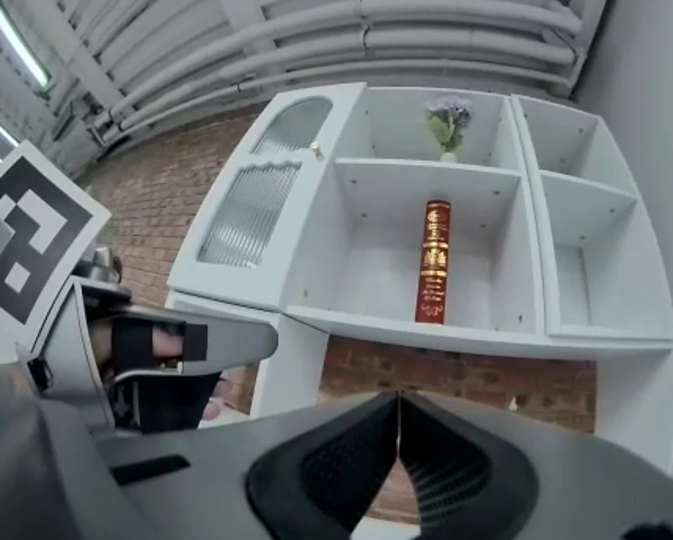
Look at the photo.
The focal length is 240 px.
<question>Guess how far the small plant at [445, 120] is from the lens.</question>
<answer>~0.495 metres</answer>
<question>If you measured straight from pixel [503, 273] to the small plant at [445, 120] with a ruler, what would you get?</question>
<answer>~0.406 metres</answer>
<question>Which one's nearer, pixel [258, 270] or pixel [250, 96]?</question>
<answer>Pixel [258, 270]</answer>
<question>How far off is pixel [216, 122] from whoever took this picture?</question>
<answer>~1.553 metres</answer>
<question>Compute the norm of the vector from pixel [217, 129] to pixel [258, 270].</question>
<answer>~1.573 metres</answer>
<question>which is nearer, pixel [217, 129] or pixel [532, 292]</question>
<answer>Pixel [532, 292]</answer>
